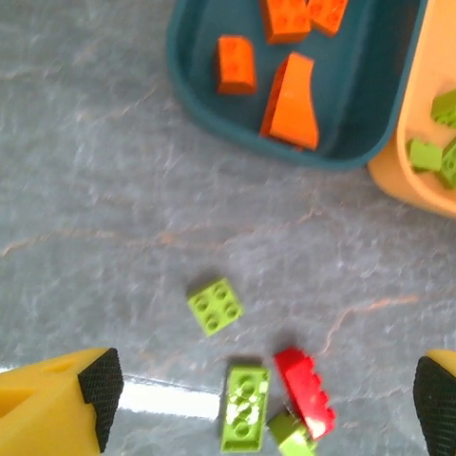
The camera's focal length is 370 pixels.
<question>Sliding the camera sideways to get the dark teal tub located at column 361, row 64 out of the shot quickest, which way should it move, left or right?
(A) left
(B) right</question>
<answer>(A)</answer>
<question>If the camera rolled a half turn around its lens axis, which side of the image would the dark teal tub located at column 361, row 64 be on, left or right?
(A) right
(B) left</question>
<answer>(B)</answer>
